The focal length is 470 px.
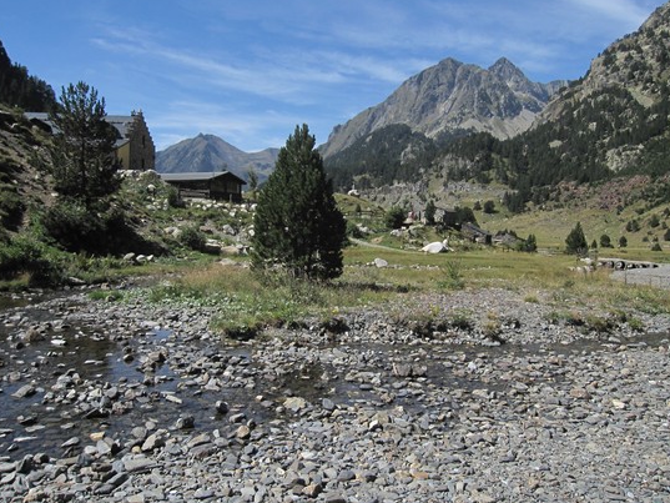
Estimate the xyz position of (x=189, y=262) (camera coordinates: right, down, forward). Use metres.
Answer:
(-13.95, 1.07, 44.59)

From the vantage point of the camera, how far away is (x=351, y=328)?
21873mm

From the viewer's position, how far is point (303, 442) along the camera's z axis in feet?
34.3

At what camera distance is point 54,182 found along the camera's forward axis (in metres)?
47.6

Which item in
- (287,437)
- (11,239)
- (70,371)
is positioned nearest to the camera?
(287,437)

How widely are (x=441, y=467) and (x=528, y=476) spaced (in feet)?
5.37

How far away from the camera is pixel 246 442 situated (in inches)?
408

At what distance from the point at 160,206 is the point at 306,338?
5104 centimetres

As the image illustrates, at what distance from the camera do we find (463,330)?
2261 cm

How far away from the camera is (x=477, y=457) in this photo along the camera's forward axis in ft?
32.7

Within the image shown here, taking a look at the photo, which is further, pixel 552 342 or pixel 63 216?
pixel 63 216

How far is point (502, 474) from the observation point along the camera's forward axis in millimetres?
9248

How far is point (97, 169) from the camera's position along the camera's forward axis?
143 feet

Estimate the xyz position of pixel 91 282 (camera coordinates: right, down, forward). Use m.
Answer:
(-17.02, 2.18, 32.49)

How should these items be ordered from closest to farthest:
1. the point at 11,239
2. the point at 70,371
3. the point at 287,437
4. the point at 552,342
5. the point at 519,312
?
the point at 287,437 < the point at 70,371 < the point at 552,342 < the point at 519,312 < the point at 11,239

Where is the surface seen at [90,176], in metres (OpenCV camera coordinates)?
(-23.02, -7.04, 43.56)

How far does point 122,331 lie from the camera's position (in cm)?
1973

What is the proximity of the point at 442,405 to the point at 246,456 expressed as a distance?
575 cm

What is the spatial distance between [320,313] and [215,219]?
153 ft

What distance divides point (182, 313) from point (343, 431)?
14.5 metres

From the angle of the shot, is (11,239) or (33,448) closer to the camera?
(33,448)

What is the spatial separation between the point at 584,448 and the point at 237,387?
8923mm

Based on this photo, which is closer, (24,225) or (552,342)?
(552,342)
